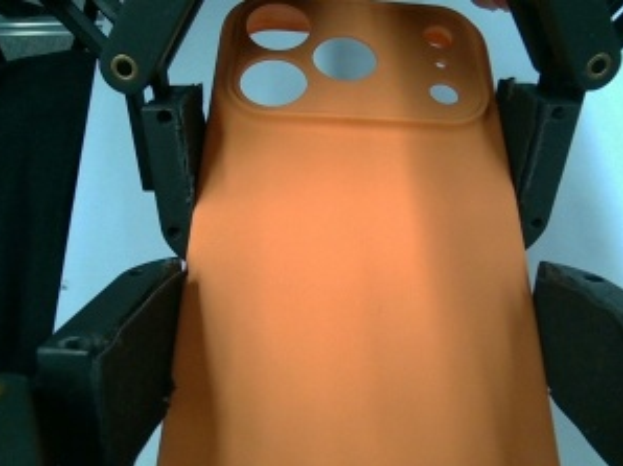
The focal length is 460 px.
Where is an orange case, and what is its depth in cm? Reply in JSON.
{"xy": [362, 393], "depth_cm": 8.0}
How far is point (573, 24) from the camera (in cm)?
8.7
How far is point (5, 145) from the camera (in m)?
0.27
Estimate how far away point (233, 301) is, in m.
0.08
